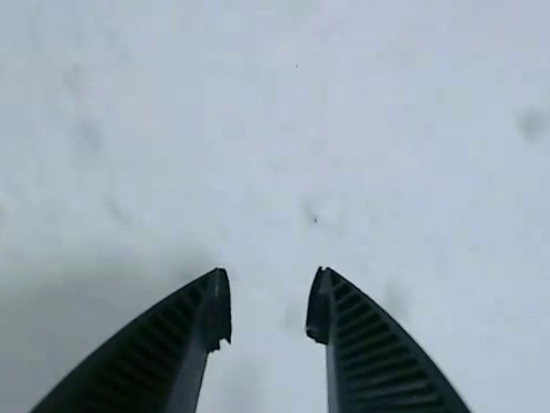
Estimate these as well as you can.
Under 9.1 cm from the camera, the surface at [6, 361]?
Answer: no
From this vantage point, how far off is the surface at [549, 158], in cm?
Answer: roughly 20.1 cm
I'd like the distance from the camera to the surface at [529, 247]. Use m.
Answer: roughly 0.193 m
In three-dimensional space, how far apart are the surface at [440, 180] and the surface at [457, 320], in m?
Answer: roughly 0.054 m
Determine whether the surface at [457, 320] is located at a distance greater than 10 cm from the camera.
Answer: yes
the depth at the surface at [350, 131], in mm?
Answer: roughly 189 mm
